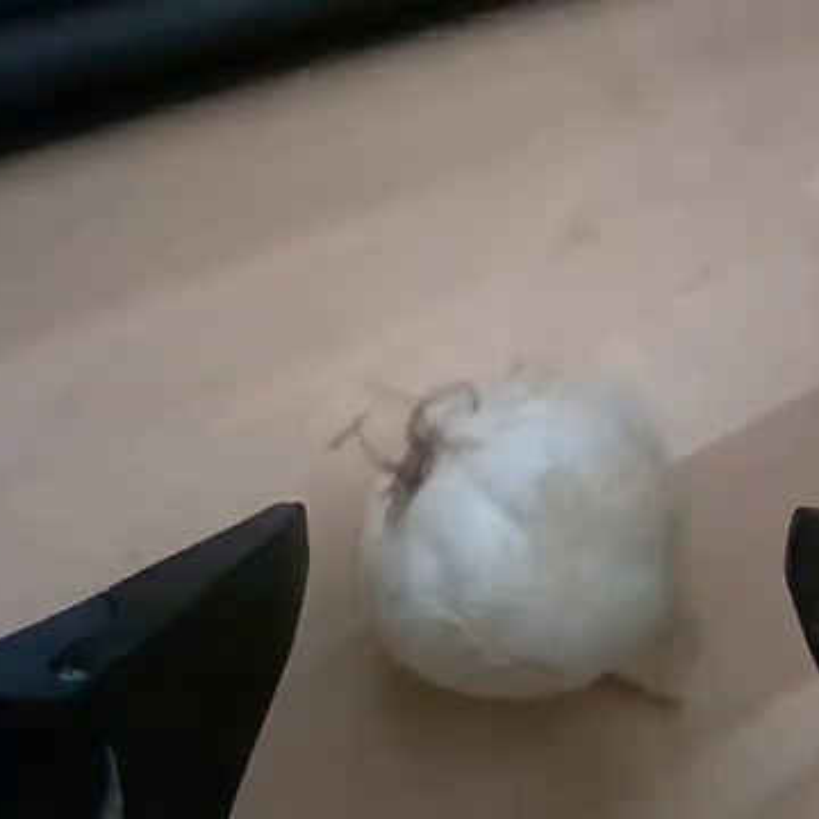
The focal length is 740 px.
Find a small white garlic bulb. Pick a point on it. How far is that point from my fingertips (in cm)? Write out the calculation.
Where the fingertips would meet: pixel (530, 545), depth ~ 11.0 cm
Small white garlic bulb: pixel (522, 535), depth ~ 9.4 cm
Forward = object depth - fingertip depth = 9.4 - 11.0 = -1.6 cm
Right of the fingertips ~ -0.2 cm
Down from the fingertips ~ -0.4 cm
Straight-line distance = sqrt(forward**2 + right**2 + down**2) = sqrt((-1.6)**2 + (-0.2)**2 + (-0.4)**2) = 1.7 cm
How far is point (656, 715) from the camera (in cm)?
12.9
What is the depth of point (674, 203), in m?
0.154
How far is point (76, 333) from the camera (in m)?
0.121
